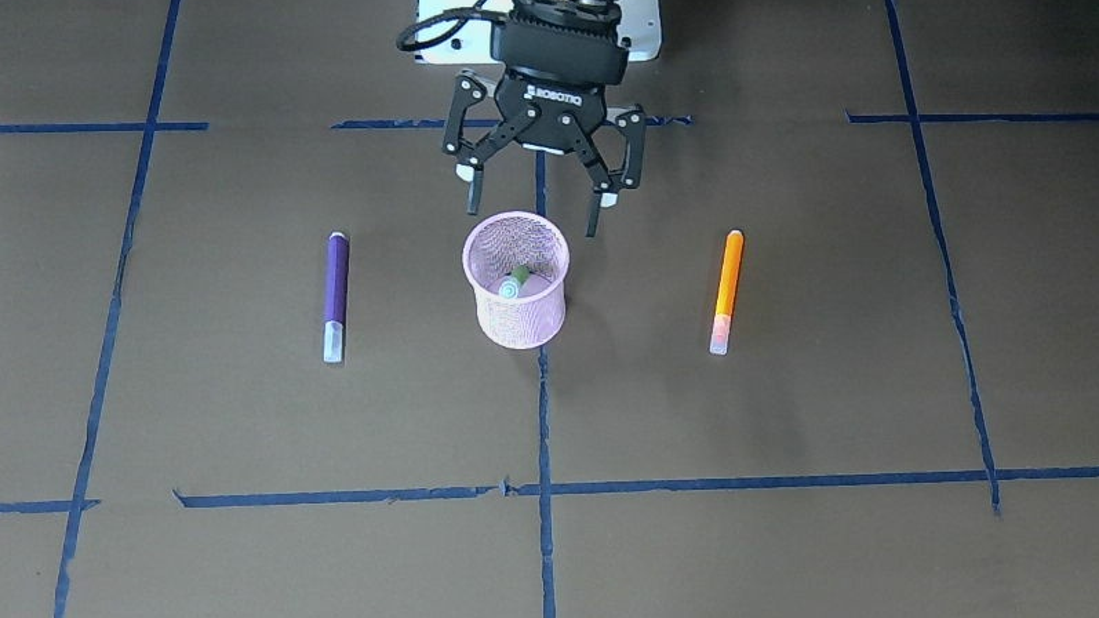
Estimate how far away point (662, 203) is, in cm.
96.4
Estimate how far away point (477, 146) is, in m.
0.709
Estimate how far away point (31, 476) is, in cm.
81.9
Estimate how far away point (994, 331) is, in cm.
92.1
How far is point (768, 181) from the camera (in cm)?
97.6
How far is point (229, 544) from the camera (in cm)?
80.7
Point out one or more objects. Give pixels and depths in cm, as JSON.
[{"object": "pink mesh pen holder", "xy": [517, 261], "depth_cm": 90.6}, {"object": "purple highlighter pen", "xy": [337, 279], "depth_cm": 90.2}, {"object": "orange highlighter pen", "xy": [732, 264], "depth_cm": 92.7}]
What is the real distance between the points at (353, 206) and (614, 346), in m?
0.299
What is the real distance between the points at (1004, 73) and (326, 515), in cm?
85.3
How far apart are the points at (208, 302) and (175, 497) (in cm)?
19.0
